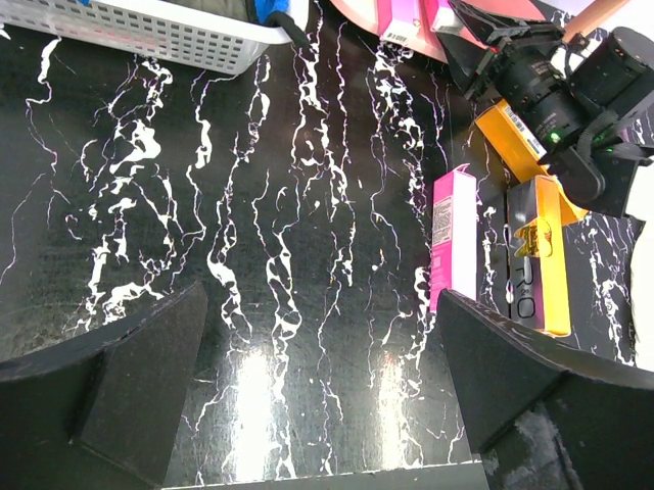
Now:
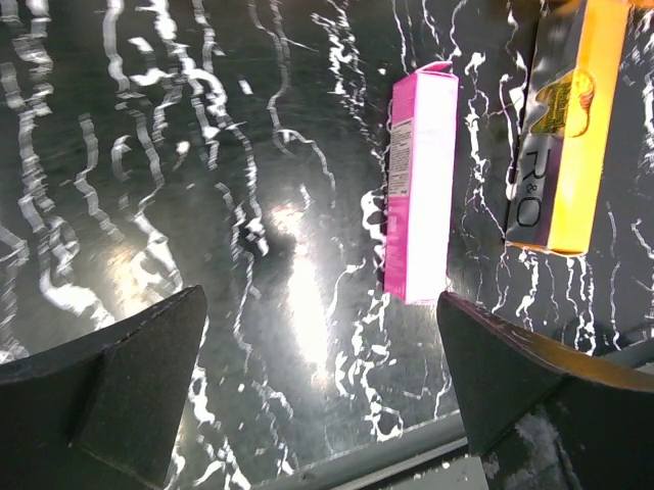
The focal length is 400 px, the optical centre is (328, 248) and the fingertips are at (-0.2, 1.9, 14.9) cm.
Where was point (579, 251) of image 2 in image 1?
[566, 333]
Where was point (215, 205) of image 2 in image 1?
[326, 244]
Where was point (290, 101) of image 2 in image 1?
[383, 199]
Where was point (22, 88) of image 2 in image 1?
[239, 146]
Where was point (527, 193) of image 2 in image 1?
[522, 295]
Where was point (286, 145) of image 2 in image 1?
[376, 222]
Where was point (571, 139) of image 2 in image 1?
[544, 258]
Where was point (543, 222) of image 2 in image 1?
[538, 311]
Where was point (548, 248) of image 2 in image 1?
[545, 330]
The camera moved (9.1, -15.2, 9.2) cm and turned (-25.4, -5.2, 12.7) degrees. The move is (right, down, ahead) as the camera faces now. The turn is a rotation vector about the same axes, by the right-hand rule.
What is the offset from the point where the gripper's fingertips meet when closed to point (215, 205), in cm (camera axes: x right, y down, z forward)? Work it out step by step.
Same point in image 1: (326, 244)
Lens distortion: small
Without the rotation = (326, 244) rotated by (25.4, 5.2, -12.7) degrees = (342, 51)
Shift in y = 51 − 205 = -154 px
Pixels from centre = 51 − 248 = -197 px
Depth = (focal length × move down − pixels from centre × move ahead) / shift = (400 × (-15.2) − (-197) × 9.2) / (-154) = (-6080 − (-1812.4)) / (-154) = -4267.6 / (-154) = 27.7 cm
Right of the camera = (x − centre x) × depth / focal length = (215 − 328) × 27.7 / 400 = -7.8 cm
Down from the camera = (y − centre y) × depth / focal length = (205 − 248) × 27.7 / 400 = -3.0 cm
From the fingertips = (right, down, depth) − fingertips = (-7.8, -3.0, 27.7) − (-0.2, 1.9, 14.9) = (-7.6, -4.9, 12.8) cm
Between the fingers? no
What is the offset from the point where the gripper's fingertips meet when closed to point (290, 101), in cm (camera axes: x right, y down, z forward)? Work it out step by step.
Same point in image 1: (383, 199)
Lens distortion: small
Without the rotation = (383, 199) rotated by (25.4, 5.2, -12.7) degrees = (397, -26)
Shift in y = -26 − 101 = -127 px
Pixels from centre = -26 − 248 = -274 px
Depth = (focal length × move down − pixels from centre × move ahead) / shift = (400 × (-15.2) − (-274) × 9.2) / (-127) = (-6080 − (-2520.8)) / (-127) = -3559.2 / (-127) = 28.0 cm
Right of the camera = (x − centre x) × depth / focal length = (290 − 328) × 28.0 / 400 = -2.7 cm
Down from the camera = (y − centre y) × depth / focal length = (101 − 248) × 28.0 / 400 = -10.3 cm
From the fingertips = (right, down, depth) − fingertips = (-2.7, -10.3, 28.0) − (-0.2, 1.9, 14.9) = (-2.5, -12.2, 13.1) cm
Between the fingers? no
